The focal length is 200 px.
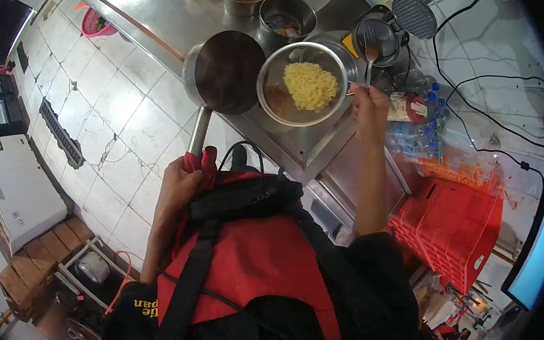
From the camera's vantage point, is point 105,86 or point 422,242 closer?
point 422,242

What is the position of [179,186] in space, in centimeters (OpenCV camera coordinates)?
(-16.5, 2.9, 33.3)

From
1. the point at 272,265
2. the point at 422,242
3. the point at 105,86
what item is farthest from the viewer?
the point at 105,86

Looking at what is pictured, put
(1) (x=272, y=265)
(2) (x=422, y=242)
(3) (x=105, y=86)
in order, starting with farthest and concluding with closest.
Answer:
(3) (x=105, y=86) > (2) (x=422, y=242) > (1) (x=272, y=265)

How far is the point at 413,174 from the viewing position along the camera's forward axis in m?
0.749

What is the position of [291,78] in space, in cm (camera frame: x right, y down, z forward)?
(4.6, -20.0, 40.9)

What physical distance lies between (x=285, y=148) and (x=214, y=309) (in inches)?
19.70

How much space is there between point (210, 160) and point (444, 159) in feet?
2.525

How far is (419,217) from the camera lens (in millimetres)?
726

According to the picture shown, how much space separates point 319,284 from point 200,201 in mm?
252

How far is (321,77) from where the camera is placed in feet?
1.273

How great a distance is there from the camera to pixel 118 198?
51.79 inches

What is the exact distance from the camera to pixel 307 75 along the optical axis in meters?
0.393

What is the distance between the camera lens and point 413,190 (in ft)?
2.536

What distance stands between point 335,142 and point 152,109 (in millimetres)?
1268

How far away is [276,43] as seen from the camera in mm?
539

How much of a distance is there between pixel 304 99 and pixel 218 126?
1.051 m

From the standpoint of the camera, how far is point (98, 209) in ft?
4.245

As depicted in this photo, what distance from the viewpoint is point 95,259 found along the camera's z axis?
3.165ft

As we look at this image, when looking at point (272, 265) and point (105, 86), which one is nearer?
point (272, 265)

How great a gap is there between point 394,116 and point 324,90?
0.354 metres

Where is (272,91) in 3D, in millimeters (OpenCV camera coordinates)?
(3, -235, 567)

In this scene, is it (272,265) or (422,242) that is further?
(422,242)
